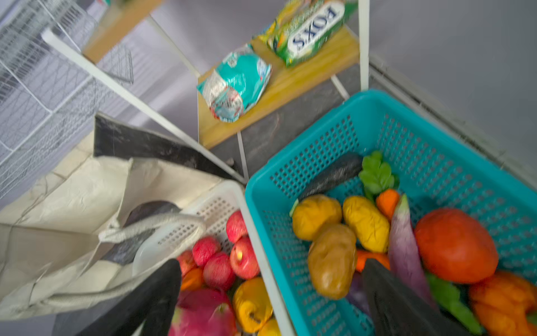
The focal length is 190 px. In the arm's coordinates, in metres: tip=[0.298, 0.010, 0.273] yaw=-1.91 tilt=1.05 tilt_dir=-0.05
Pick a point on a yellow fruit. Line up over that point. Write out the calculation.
Yellow fruit: pixel (317, 211)
Spot straight below the gripper: (331, 272)
Gap right in the image ≈ -0.016 m
Gap up in the image ≈ 0.079 m
Image right, in the arm's axes = (cos(yaw), sin(yaw)) = (cos(-1.91), sin(-1.91)) = (-0.333, -0.943)
Image up, in the arm's axes = (-sin(yaw), cos(yaw)) = (0.943, -0.333)
Move = gap right × image right + gap up × image up = -0.016 × (-0.333, -0.943) + 0.079 × (0.943, -0.333) = (0.080, -0.011) m
Goal = tip + move = (0.298, 0.010) + (0.080, -0.011) = (0.378, -0.001) m
Distance to move = √(0.080² + (-0.011)²) = 0.081 m
Lined up before moving (within 0.02 m)? 0.081 ≥ 0.02, so no
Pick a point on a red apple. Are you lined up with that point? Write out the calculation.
Red apple: pixel (243, 259)
Spot straight below the gripper: (331, 272)
Gap right in the image ≈ -0.151 m
Gap up in the image ≈ 0.020 m
Image right, in the arm's axes = (cos(yaw), sin(yaw)) = (cos(-1.91), sin(-1.91)) = (-0.333, -0.943)
Image up, in the arm's axes = (-sin(yaw), cos(yaw)) = (0.943, -0.333)
Move = gap right × image right + gap up × image up = -0.151 × (-0.333, -0.943) + 0.020 × (0.943, -0.333) = (0.069, 0.136) m
Goal = tip + move = (0.298, 0.010) + (0.069, 0.136) = (0.367, 0.146) m
Distance to move = √(0.069² + 0.136²) = 0.153 m
Lined up (within 0.02 m)? 0.153 ≥ 0.02, so no
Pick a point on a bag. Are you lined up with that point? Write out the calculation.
Bag: pixel (56, 275)
Spot straight below the gripper: (331, 272)
Gap right in the image ≈ -0.336 m
Gap up in the image ≈ 0.000 m
Image right, in the arm's axes = (cos(yaw), sin(yaw)) = (cos(-1.91), sin(-1.91)) = (-0.333, -0.943)
Image up, in the arm's axes = (-sin(yaw), cos(yaw)) = (0.943, -0.333)
Move = gap right × image right + gap up × image up = -0.336 × (-0.333, -0.943) + 0.000 × (0.943, -0.333) = (0.112, 0.317) m
Goal = tip + move = (0.298, 0.010) + (0.112, 0.317) = (0.410, 0.327) m
Distance to move = √(0.112² + 0.317²) = 0.336 m
Lined up (within 0.02 m)? 0.336 ≥ 0.02, so no
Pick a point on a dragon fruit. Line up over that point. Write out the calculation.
Dragon fruit: pixel (204, 316)
Spot straight below the gripper: (331, 272)
Gap right in the image ≈ -0.175 m
Gap up in the image ≈ -0.047 m
Image right, in the arm's axes = (cos(yaw), sin(yaw)) = (cos(-1.91), sin(-1.91)) = (-0.333, -0.943)
Image up, in the arm's axes = (-sin(yaw), cos(yaw)) = (0.943, -0.333)
Move = gap right × image right + gap up × image up = -0.175 × (-0.333, -0.943) + (-0.047) × (0.943, -0.333) = (0.014, 0.181) m
Goal = tip + move = (0.298, 0.010) + (0.014, 0.181) = (0.312, 0.191) m
Distance to move = √(0.014² + 0.181²) = 0.182 m
Lined up before moving (within 0.02 m)? 0.182 ≥ 0.02, so no
